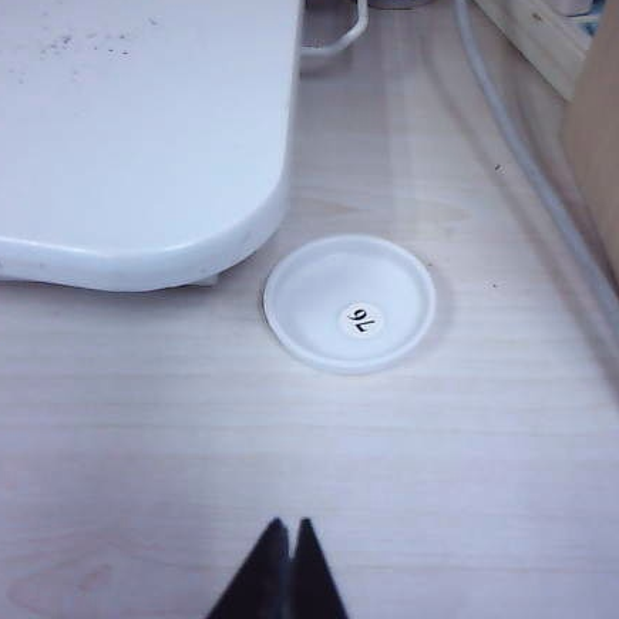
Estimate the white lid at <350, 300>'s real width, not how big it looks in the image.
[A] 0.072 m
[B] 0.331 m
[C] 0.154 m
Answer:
A
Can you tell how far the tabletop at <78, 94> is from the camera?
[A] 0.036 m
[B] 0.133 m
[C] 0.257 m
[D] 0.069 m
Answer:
C
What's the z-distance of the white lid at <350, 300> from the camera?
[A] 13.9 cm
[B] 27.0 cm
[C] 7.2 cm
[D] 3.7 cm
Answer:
B
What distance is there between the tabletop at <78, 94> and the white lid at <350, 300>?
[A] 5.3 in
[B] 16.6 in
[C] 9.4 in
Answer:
A
